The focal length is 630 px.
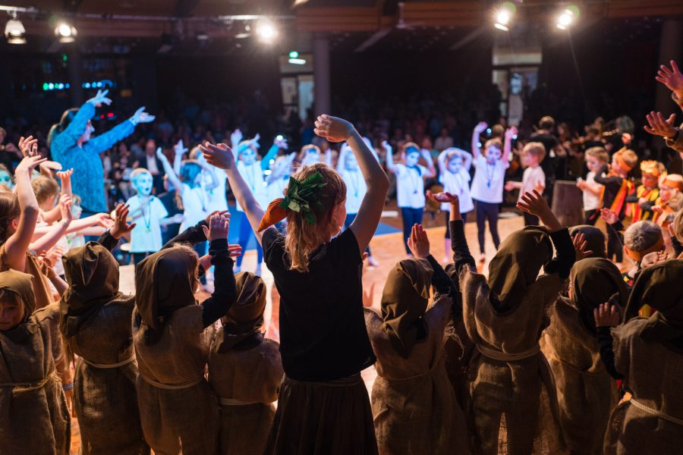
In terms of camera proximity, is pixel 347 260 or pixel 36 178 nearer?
pixel 347 260

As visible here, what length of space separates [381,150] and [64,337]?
1122 cm

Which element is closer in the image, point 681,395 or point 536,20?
point 681,395

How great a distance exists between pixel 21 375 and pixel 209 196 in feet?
13.0

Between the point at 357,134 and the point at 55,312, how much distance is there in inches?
63.0

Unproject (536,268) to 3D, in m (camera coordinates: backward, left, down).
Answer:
(-2.43, -0.76, 0.16)

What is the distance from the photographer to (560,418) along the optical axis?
8.96ft

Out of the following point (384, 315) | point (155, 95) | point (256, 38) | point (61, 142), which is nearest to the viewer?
point (384, 315)

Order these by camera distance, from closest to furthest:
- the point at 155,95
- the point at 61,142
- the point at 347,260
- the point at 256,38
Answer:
the point at 347,260, the point at 61,142, the point at 256,38, the point at 155,95

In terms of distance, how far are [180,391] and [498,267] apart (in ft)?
4.43

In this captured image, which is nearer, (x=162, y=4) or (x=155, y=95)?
(x=162, y=4)

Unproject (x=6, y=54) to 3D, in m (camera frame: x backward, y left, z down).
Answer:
(-16.61, 8.89, -4.58)

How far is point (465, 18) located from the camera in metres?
12.6

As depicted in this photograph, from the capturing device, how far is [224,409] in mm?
2598

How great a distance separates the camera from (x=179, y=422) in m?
2.49

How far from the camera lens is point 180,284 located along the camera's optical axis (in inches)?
94.2

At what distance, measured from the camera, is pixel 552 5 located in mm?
12000

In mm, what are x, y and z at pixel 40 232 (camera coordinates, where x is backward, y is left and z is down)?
(-3783, 1819, 30)

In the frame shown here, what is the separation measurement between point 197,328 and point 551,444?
157 cm

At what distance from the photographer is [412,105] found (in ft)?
56.7

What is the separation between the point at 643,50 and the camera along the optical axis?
58.7ft

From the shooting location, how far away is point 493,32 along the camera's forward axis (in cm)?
1805

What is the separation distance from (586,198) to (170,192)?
184 inches
